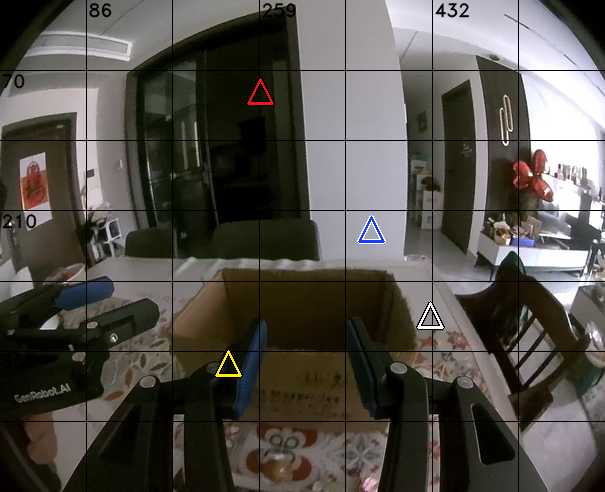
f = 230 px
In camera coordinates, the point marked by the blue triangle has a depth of 1404 mm.
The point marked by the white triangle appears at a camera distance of 413 mm.
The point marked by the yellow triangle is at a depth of 83 mm.
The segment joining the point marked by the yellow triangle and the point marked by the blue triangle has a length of 1411 mm.
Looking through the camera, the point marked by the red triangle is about 1293 mm away.
